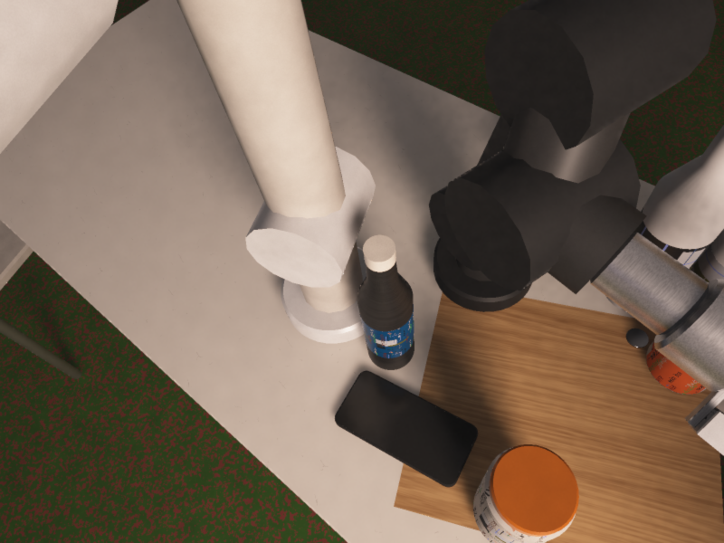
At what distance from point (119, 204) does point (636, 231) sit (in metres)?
0.746

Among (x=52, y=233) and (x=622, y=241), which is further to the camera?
(x=52, y=233)

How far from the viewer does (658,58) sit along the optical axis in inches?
13.49

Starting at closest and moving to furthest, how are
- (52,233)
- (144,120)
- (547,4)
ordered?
(547,4)
(52,233)
(144,120)

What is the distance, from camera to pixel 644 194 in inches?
30.51

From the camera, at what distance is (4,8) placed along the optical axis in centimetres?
24.2

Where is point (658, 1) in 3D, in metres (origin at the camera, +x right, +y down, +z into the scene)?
(0.186, -0.169, 0.336)

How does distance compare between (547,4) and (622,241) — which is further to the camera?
(622,241)

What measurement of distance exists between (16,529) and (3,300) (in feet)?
2.501

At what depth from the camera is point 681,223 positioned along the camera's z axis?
0.526m

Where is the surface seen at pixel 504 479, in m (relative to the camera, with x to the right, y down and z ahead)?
(0.122, 0.177, 0.457)

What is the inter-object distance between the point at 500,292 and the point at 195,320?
0.410 metres

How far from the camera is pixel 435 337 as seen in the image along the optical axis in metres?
0.689

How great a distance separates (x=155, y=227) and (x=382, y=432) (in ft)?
1.556

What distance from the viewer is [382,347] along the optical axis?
61.4 centimetres

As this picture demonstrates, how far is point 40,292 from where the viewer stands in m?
1.800

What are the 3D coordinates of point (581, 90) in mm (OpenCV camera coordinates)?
(137, -113, 335)

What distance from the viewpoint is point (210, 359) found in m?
0.703

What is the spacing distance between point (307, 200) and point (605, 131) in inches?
9.99

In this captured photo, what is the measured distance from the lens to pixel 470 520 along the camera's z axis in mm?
575

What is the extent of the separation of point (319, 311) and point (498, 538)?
0.325 metres

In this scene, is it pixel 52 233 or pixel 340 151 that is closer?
pixel 340 151

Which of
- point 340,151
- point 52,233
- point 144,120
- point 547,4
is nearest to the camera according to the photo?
point 547,4
